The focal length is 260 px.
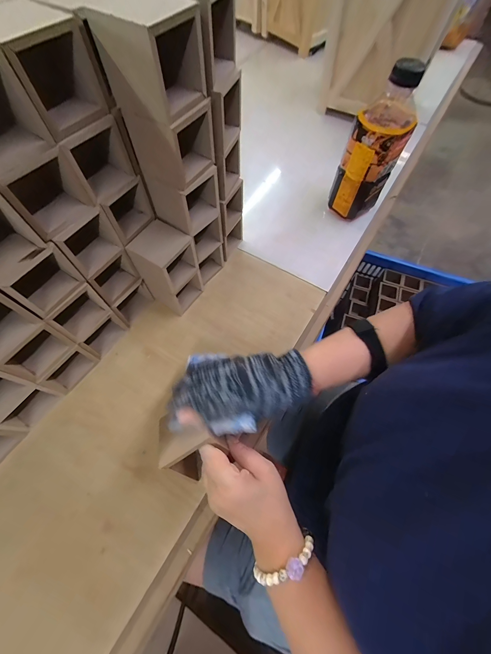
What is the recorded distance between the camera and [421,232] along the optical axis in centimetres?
147.9

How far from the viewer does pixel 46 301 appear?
11.23 inches

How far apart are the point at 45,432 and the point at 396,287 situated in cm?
96.3

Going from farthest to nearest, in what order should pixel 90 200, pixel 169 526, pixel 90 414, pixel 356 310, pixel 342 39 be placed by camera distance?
1. pixel 356 310
2. pixel 342 39
3. pixel 90 414
4. pixel 169 526
5. pixel 90 200

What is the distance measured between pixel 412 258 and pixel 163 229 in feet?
4.612

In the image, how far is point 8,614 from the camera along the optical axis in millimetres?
265

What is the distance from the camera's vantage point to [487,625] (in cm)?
13.1

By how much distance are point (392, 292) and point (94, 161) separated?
87.4 centimetres

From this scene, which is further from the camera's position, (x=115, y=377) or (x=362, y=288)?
(x=362, y=288)

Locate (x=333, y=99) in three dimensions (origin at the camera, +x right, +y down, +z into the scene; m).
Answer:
(0.215, -0.557, 0.634)

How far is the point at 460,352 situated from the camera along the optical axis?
0.725 ft

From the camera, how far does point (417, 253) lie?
1.313 m

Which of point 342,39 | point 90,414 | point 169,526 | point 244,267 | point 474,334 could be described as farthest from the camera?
point 342,39

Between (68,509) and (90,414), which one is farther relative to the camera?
(90,414)

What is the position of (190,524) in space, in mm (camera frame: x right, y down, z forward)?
(-64, 231, 304)

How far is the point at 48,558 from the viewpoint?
284 millimetres

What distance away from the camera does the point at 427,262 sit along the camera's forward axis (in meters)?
1.333

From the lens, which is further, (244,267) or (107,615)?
(244,267)

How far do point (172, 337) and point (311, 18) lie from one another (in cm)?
99.8

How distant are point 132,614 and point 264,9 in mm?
1388

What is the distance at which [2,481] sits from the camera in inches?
12.41

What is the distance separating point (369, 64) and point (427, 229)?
3.794 ft

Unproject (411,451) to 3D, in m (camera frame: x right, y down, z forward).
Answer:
(0.124, 0.093, 0.193)
